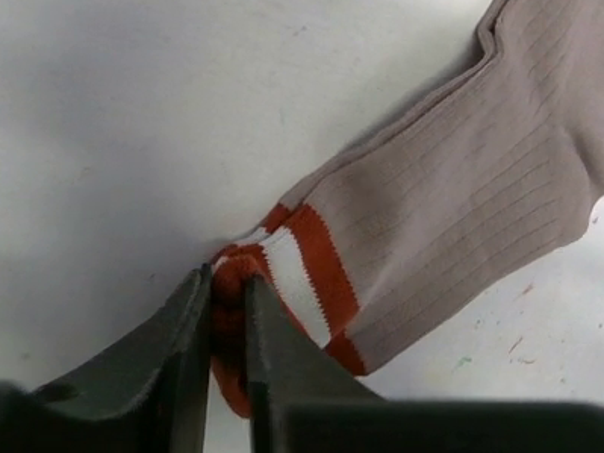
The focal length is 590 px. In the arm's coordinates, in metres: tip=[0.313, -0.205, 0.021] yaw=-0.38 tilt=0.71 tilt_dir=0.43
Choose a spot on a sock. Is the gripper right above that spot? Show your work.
Sock: pixel (486, 179)
Spot straight below the gripper: (230, 284)
Error right in the image ≈ 0.102 m
Error up in the image ≈ 0.008 m
Image right, in the arm's axes = (cos(yaw), sin(yaw)) = (cos(-0.38), sin(-0.38)) = (0.929, -0.371)
Image up, in the arm's axes = (-sin(yaw), cos(yaw)) = (0.371, 0.929)
Move = error right × image right + error up × image up = 0.102 × (0.929, -0.371) + 0.008 × (0.371, 0.929) = (0.098, -0.030) m
New position = tip + move = (0.313, -0.205) + (0.098, -0.030) = (0.411, -0.235) m
Distance to move = √(0.098² + (-0.030)²) = 0.102 m
Lined up (within 0.02 m)? 0.102 ≥ 0.02, so no
